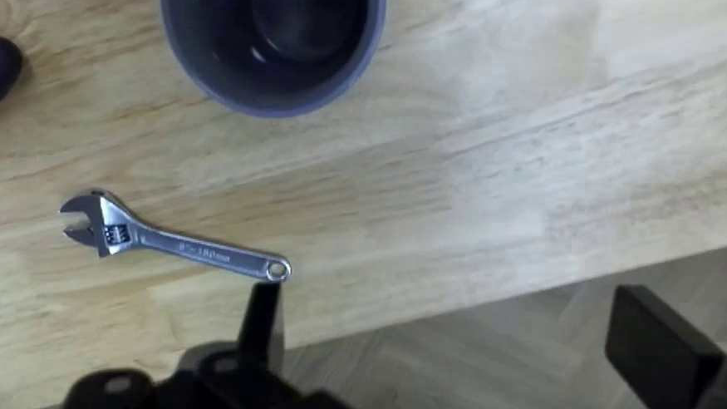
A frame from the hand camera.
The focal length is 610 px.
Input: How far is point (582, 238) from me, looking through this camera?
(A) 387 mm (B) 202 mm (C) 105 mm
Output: A
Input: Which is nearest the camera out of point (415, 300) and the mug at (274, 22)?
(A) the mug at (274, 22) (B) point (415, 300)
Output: A
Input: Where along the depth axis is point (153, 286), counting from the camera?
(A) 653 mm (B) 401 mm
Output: B
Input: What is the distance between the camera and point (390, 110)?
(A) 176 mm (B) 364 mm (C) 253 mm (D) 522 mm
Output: B
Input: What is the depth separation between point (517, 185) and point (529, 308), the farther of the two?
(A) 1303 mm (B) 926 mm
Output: B
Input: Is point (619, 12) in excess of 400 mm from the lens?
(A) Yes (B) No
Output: B
